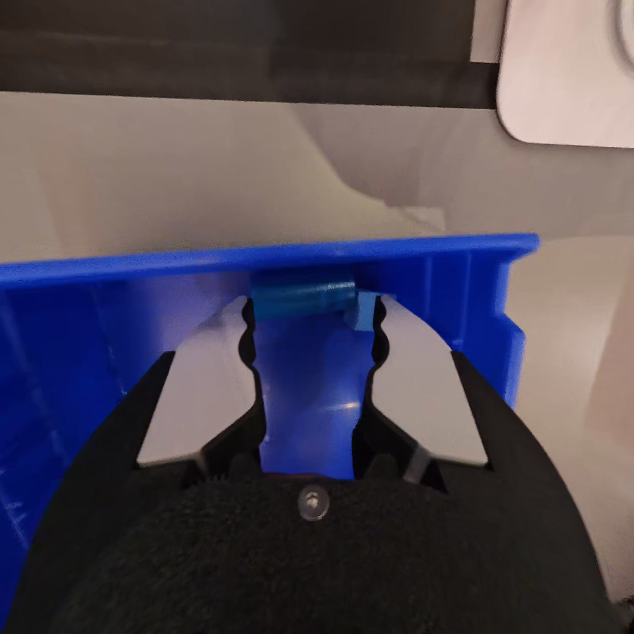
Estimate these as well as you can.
So how far away from us is the round blue block located at (298, 300) in this picture?
(a) 54.3 cm
(b) 15.4 cm
(c) 28.9 cm
(d) 102.0 cm
Answer:
b
Find the distance between the small blue cube located at (364, 314) and the camera.
(a) 3.7 cm
(b) 16.7 cm
(c) 7.8 cm
Answer:
b
What distance is there between the round blue block located at (298, 300) and the blue bin located at (480, 274)?
(a) 14.4 cm
(b) 5.7 cm
(c) 22.9 cm
(d) 9.0 cm
Answer:
d
Determine whether the plain grey table located at (171, 178) is located at a distance greater than 7 cm from the camera.
(a) No
(b) Yes
Answer:
b
Determine whether the blue bin located at (480, 274) or the spot at pixel (630, 535) is closer to the camera.
(a) the blue bin located at (480, 274)
(b) the spot at pixel (630, 535)
Answer:
a
